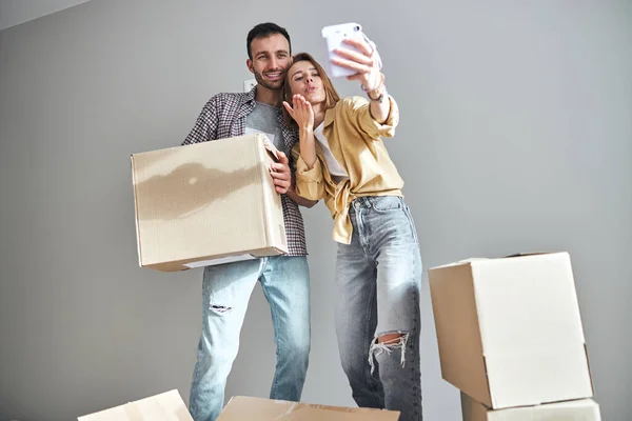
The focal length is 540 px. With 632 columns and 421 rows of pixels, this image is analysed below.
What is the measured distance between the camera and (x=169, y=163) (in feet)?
3.85

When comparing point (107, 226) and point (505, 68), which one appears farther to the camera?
point (107, 226)

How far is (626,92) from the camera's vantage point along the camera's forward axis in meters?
1.46

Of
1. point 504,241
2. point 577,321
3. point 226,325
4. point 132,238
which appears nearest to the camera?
point 577,321

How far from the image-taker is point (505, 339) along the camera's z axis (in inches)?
35.8

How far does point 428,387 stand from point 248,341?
0.61 meters

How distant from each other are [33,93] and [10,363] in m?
1.13

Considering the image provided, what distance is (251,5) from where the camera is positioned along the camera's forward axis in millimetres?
1938

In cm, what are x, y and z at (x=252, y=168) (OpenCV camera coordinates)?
(-14, -9, 116)

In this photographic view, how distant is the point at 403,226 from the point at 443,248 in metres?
0.42

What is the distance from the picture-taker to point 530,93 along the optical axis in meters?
1.56

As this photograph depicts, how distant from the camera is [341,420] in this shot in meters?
0.98

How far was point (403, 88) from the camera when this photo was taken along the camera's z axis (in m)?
1.69

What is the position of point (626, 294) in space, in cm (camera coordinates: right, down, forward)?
(81, 22, 142)

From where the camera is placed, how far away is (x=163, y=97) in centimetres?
205

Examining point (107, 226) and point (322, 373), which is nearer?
point (322, 373)

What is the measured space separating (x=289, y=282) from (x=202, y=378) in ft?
1.00

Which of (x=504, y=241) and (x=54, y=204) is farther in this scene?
(x=54, y=204)

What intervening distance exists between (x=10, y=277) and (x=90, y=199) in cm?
51

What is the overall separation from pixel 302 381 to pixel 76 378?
1128 mm

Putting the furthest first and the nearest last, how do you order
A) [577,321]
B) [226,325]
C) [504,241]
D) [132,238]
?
[132,238], [504,241], [226,325], [577,321]

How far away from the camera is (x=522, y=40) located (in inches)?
62.1

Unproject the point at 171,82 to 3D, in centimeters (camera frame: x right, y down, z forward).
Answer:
(-55, -48, 204)
